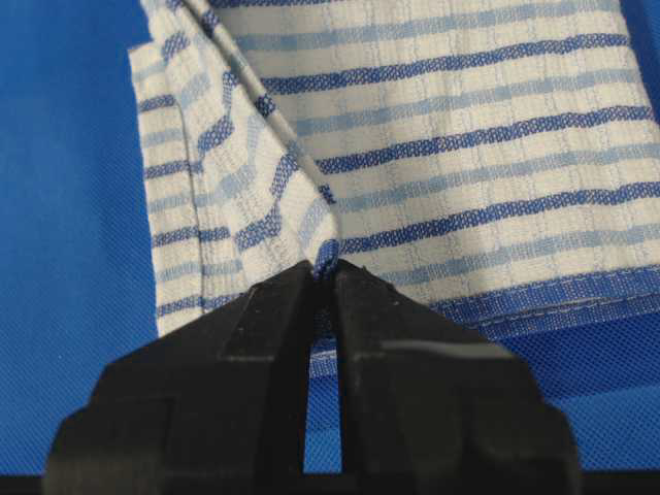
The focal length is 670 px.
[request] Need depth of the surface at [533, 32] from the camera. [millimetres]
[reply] 225
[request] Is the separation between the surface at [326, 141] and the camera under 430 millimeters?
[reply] yes
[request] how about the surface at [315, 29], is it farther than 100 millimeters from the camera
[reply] yes
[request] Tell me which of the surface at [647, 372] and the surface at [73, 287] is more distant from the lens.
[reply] surface at [73, 287]
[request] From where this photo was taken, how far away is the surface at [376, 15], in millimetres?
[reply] 230
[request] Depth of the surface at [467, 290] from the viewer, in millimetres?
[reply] 205
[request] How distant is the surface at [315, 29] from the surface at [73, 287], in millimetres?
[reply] 121
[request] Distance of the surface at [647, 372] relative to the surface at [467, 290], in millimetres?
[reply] 57
